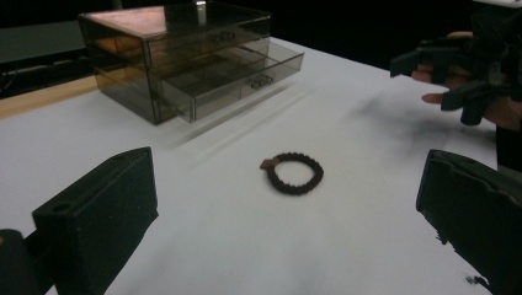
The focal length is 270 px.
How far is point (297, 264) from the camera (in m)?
0.209
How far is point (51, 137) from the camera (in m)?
0.299
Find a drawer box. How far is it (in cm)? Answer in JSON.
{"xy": [185, 57], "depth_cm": 32.4}
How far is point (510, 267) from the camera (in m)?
0.060
